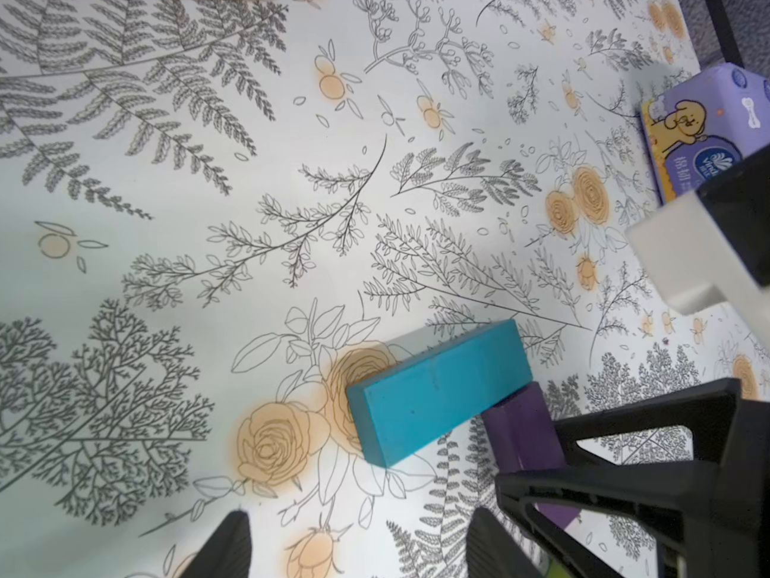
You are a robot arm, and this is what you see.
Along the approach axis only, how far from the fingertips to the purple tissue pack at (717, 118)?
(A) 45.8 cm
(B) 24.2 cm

B

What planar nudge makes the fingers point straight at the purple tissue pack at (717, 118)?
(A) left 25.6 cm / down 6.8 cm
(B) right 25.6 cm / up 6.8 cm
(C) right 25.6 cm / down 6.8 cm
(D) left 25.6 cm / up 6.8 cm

B

